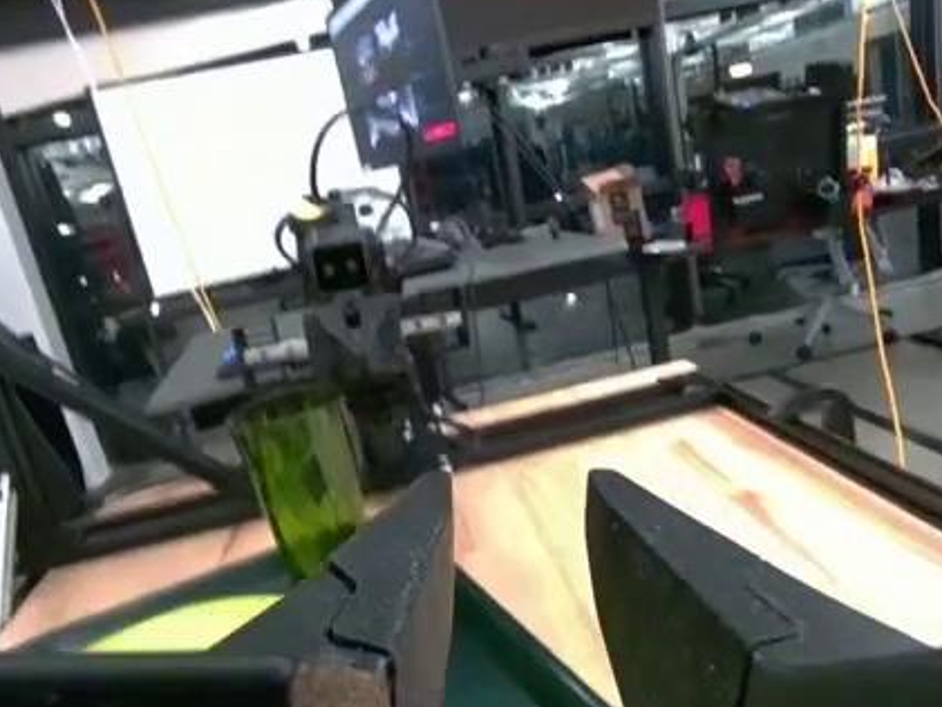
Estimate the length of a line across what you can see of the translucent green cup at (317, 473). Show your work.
Real span ≈ 7.6 cm
Endpoints: (260, 498), (357, 457)
Apparent span = sqrt((357 - 260)^2 + (498 - 457)^2) = 105 px
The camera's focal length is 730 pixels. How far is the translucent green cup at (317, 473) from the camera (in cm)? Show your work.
Depth = focal length * real span / apparent span = 730 * 7.6 / 105 = 52.8 cm
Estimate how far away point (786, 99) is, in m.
2.228
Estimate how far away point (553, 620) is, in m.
0.487
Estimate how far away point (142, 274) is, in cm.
320.1
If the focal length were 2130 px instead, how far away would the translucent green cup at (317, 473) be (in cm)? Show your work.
Depth = focal length * real span / apparent span = 2130 * 7.6 / 105 = 154.2 cm
